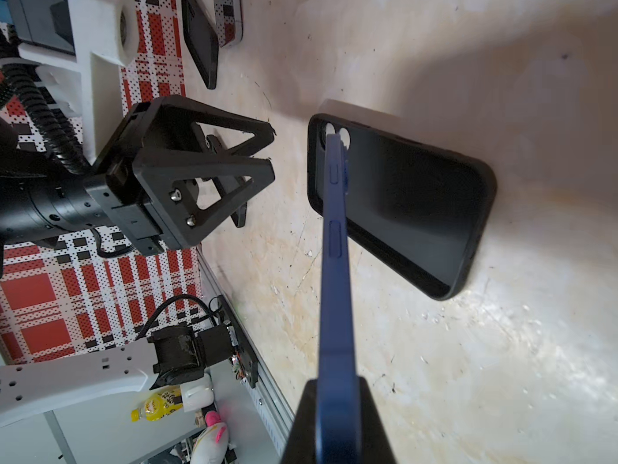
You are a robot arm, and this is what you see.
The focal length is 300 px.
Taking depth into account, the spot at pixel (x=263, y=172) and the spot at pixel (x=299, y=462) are 6.8 in apart.
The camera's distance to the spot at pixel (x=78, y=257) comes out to 27.6 in.
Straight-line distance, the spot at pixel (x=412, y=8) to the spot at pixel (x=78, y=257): 31.4 in.
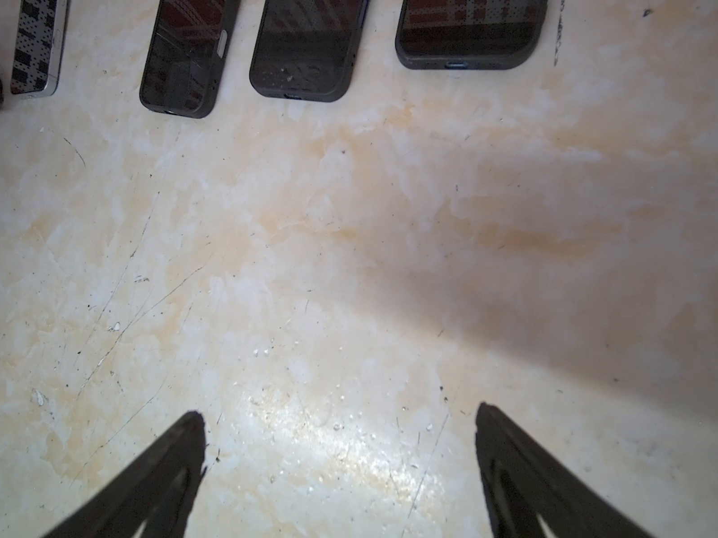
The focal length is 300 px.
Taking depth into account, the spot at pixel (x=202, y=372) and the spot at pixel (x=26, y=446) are 8.7 in apart.
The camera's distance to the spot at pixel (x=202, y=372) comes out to 8.3 in.
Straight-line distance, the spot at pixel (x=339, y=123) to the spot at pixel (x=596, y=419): 7.8 in.
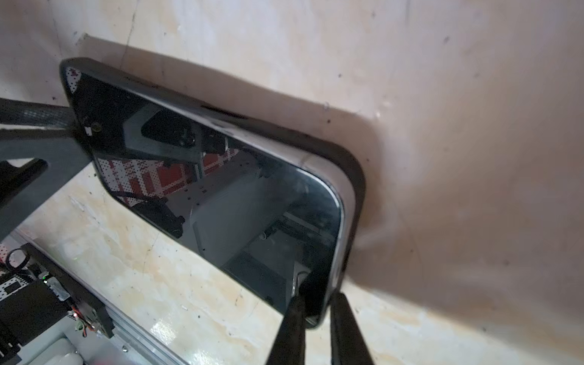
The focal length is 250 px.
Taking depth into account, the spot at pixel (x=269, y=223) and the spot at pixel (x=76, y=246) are 12.7 in apart.
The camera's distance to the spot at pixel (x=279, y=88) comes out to 3.1 in.
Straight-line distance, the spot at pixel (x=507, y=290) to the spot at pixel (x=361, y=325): 2.4 in.
